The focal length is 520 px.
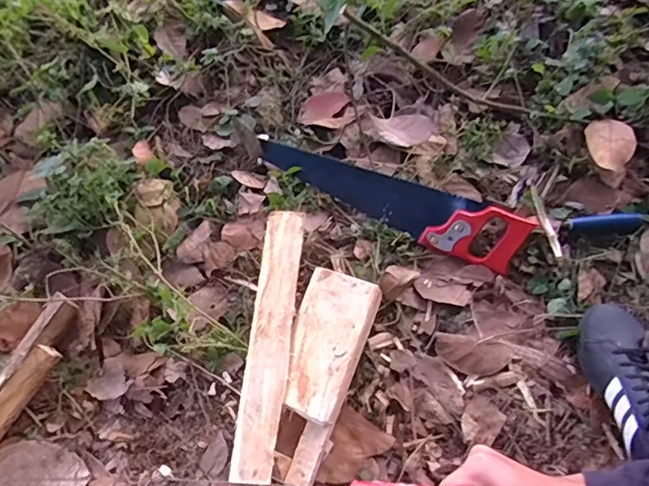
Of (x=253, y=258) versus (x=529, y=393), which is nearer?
(x=529, y=393)

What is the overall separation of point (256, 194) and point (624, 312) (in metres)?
0.54

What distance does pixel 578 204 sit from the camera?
2.533 ft

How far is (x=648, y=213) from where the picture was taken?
76.1 centimetres

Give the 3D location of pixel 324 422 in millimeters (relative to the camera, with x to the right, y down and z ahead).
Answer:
(0, 215, 617)

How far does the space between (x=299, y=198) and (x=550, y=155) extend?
0.40 m

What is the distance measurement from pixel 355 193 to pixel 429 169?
12.0cm

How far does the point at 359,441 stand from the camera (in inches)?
25.90

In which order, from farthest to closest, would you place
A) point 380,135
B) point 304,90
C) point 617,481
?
point 304,90, point 380,135, point 617,481

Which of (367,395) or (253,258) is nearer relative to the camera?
(367,395)

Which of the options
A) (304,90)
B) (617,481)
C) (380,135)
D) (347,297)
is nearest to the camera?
(617,481)

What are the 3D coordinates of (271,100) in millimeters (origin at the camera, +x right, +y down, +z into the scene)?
(-94, -256, 922)

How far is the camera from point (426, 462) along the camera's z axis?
640 mm

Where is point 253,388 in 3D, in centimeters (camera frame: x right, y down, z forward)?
(-8.7, 17.8, 63.0)

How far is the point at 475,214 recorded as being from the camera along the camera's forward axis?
29.14 inches

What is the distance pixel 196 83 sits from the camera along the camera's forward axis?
2.905 ft

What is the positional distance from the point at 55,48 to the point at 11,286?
18.55 inches

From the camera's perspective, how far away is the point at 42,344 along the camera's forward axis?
687 mm

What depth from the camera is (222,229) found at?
78.8 centimetres

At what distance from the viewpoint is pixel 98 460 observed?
2.210 feet

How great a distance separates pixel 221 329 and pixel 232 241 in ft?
0.47

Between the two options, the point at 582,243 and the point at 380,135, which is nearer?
the point at 582,243

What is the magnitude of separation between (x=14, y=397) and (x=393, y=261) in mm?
542
